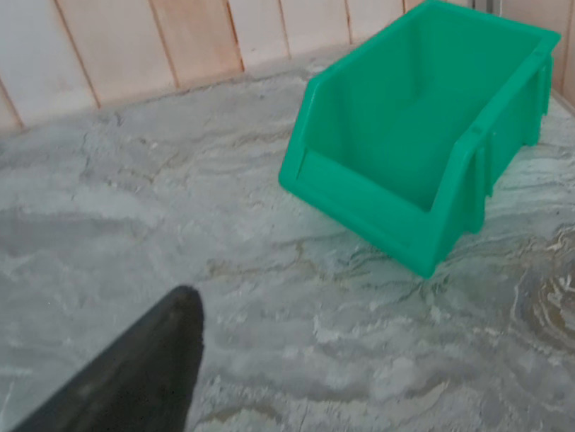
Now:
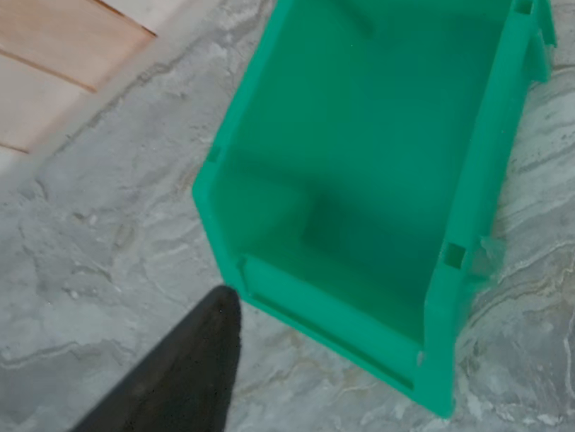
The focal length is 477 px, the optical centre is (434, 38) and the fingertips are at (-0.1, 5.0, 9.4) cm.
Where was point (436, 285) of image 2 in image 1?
[451, 169]
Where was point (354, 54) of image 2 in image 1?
[406, 97]
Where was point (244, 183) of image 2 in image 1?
[330, 108]
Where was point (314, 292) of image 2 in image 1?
[354, 177]
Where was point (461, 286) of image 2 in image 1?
[467, 178]
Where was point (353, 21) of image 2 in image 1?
[414, 78]
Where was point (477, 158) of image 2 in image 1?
[489, 112]
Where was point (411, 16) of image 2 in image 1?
[448, 95]
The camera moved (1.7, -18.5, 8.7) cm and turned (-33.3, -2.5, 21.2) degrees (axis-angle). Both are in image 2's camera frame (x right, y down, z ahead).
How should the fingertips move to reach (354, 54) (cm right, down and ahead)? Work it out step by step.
In image 1: (406, 97)
Lens distortion: small
Corrected for the turn = (406, 97) rotated by (33.3, 2.5, -21.2) degrees = (395, -187)
Shift in y = -187 - 54 = -241 px
Pixels from centre = -187 - 38 = -225 px
Depth = (focal length × move down - pixels from centre × move ahead) / shift = (477 × (-18.5) - (-225) × 8.7) / (-241) = (-8824.5 - (-1957.5)) / (-241) = -6867 / (-241) = 28.5 cm
Right of the camera = (x - centre x) × depth / focal length = (354 - 434) × 28.5 / 477 = -4.8 cm
Down from the camera = (y - centre y) × depth / focal length = (54 - 38) × 28.5 / 477 = 1.0 cm
From the fingertips = (right, down, depth) - fingertips = (-4.8, 1.0, 28.5) - (-0.1, 5.0, 9.4) = (-4.7, -4.0, 19.1) cm
Between the fingers? no
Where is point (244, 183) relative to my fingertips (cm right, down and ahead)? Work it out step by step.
In image 1: (330, 108)
Lens distortion: small
Corrected for the turn = (330, 108) rotated by (33.3, 2.5, -21.2) degrees = (326, -143)
Shift in y = -143 - 183 = -326 px
Pixels from centre = -143 - 38 = -181 px
Depth = (focal length × move down - pixels from centre × move ahead) / shift = (477 × (-18.5) - (-181) × 8.7) / (-326) = (-8824.5 - (-1574.7)) / (-326) = -7249.8 / (-326) = 22.2 cm
Right of the camera ≈ -8.8 cm
Down from the camera ≈ 6.3 cm
From the fingertips = (right, down, depth) - fingertips = (-8.8, 6.3, 22.2) - (-0.1, 5.0, 9.4) = (-8.7, 1.3, 12.8) cm
Between the fingers? no
